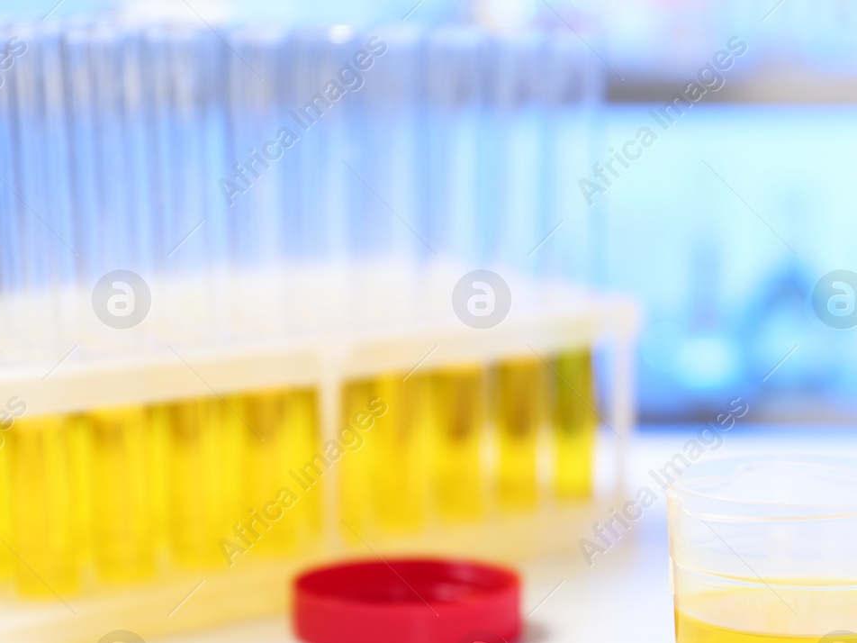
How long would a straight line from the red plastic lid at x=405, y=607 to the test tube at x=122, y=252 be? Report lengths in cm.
Just about 12.5 centimetres.
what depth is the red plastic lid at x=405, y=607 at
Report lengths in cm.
Roughly 59.9 centimetres.
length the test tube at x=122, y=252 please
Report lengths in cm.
14.3 centimetres end to end.
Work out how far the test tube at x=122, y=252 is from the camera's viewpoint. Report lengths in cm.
I'd estimate 63.1 centimetres.
